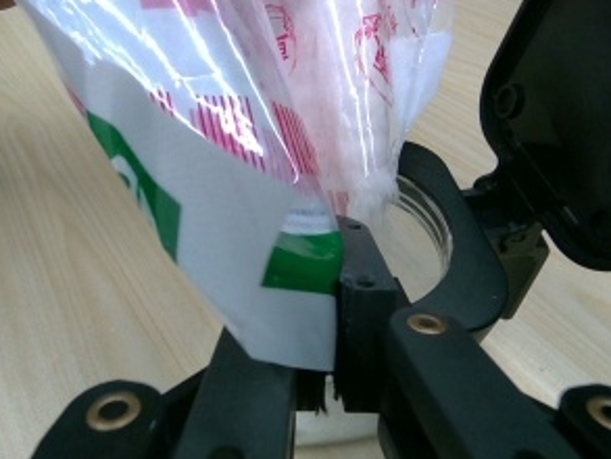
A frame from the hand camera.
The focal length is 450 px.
- depth of point (576,180): 11.5 centimetres
- point (480,192) camera range: 14.2 centimetres
- Euclidean distance point (69,109) to point (397,301): 30.3 centimetres
- point (401,343) z-depth: 6.9 centimetres
- point (53,330) camera depth: 19.6 centimetres
